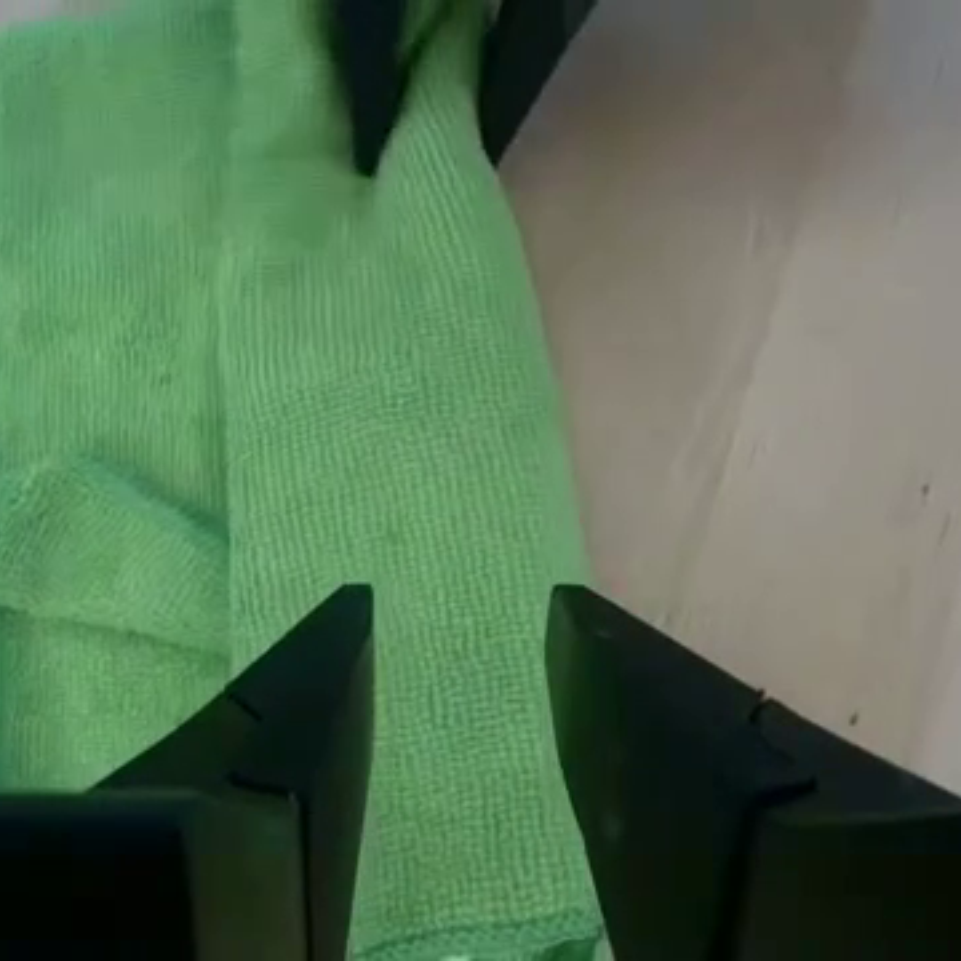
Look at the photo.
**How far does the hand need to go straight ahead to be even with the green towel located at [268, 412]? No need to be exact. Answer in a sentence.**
The approach-axis offset between the TCP and the green towel is 8 centimetres.

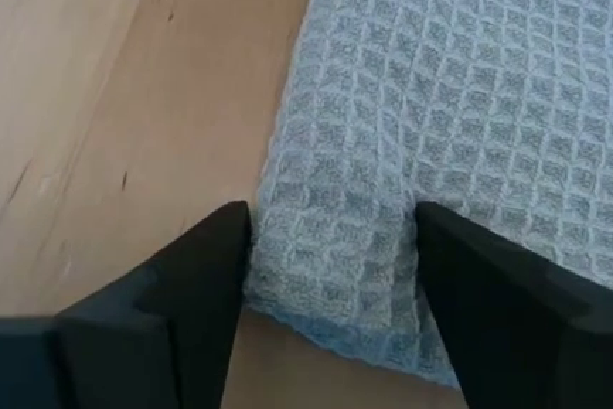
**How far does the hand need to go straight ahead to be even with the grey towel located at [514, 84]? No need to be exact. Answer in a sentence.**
The approach-axis offset between the TCP and the grey towel is 2 centimetres.

